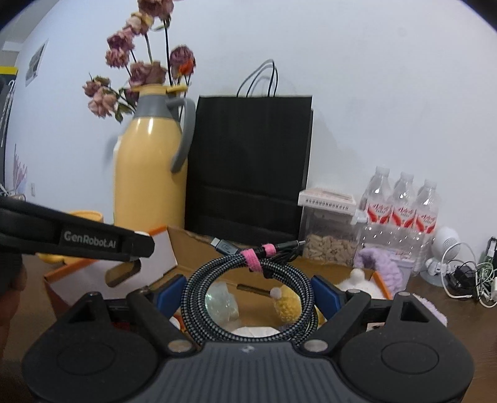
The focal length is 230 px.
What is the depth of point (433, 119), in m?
0.378
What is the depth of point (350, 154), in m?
0.472
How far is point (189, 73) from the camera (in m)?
0.350
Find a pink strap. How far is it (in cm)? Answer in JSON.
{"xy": [252, 260], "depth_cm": 15.5}
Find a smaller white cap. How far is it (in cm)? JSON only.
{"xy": [384, 171], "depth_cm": 42.6}
